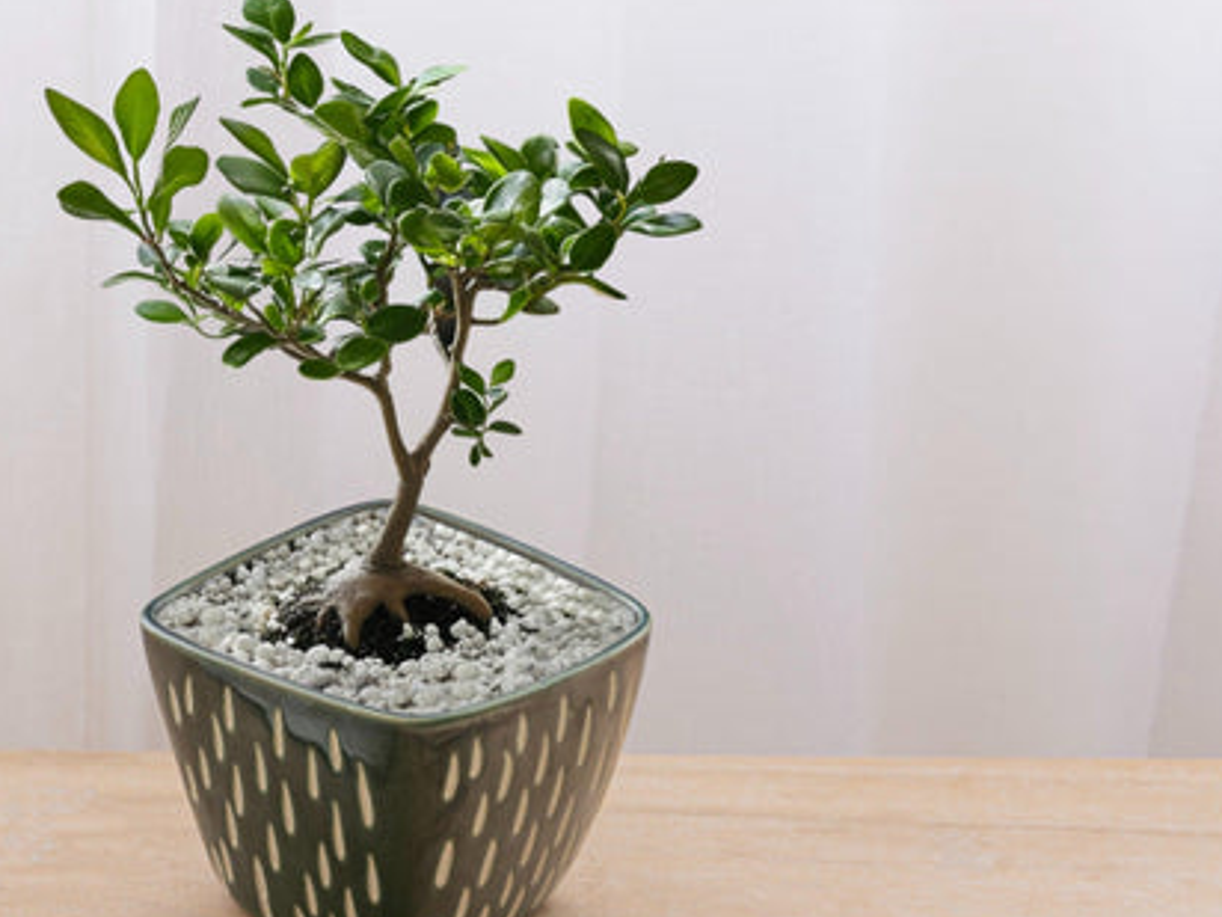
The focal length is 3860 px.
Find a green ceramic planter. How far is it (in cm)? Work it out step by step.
Position in the image: (392, 787)
Edge pixels: (185, 781), (606, 787)
Size in the image = sqrt((606 - 185)^2 + (787 - 781)^2) = 421 px
Real size ≈ 10.8 cm
Distance = focal length * real size / size in the image = 3860 * 10.8 / 421 = 99.0 cm
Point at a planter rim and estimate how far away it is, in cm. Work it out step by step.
Position in the image: (387, 713)
Edge pixels: (143, 624), (648, 630)
Size in the image = sqrt((648 - 143)^2 + (630 - 624)^2) = 505 px
Real size ≈ 12.8 cm
Distance = focal length * real size / size in the image = 3860 * 12.8 / 505 = 97.8 cm
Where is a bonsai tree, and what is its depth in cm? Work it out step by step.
Position in the image: (369, 253)
Edge pixels: (137, 69), (517, 425)
Size in the image = sqrt((517 - 137)^2 + (425 - 69)^2) = 521 px
Real size ≈ 12.9 cm
Distance = focal length * real size / size in the image = 3860 * 12.9 / 521 = 95.6 cm
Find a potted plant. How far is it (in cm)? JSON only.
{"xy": [378, 618], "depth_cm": 100.5}
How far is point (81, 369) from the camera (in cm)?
134.2
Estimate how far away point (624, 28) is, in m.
1.31
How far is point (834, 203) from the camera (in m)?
1.33
